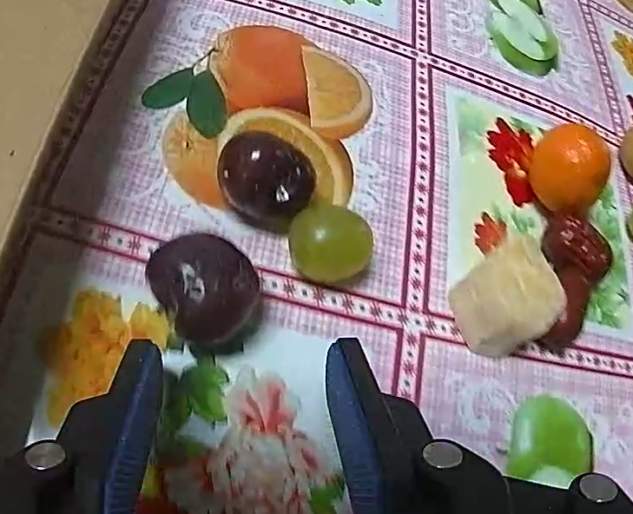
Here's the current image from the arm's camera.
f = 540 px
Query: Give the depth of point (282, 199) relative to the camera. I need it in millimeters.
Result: 150 millimeters from the camera.
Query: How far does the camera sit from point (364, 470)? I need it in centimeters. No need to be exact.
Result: Around 9 centimeters.
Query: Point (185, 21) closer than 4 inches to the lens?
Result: No
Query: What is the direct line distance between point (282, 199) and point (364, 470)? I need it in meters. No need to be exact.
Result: Best guess: 0.08 meters.
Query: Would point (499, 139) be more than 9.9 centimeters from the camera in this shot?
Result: Yes
